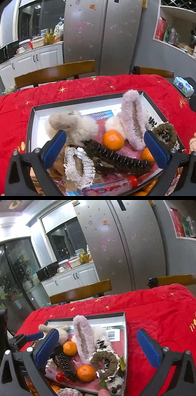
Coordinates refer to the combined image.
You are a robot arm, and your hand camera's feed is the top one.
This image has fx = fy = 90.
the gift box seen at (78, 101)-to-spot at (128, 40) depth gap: 73.1 centimetres
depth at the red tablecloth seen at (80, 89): 30.1 centimetres
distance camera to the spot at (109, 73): 121.8 centimetres
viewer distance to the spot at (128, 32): 86.8 centimetres
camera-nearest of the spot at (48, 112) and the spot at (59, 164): the spot at (59, 164)
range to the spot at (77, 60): 99.0 centimetres
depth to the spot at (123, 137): 15.2 centimetres
